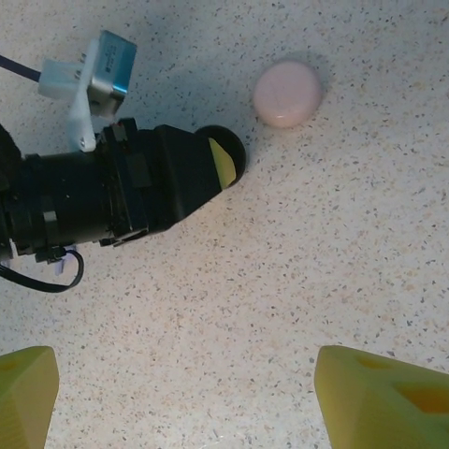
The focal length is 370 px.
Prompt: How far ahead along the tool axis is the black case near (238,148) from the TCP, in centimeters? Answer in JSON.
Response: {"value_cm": 21}

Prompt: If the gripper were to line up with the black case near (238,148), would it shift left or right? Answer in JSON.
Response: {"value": "right"}

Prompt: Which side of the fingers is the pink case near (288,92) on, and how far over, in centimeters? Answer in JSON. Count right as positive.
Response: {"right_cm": 8}

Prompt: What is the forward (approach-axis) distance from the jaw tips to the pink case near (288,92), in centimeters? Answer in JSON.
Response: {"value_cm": 21}

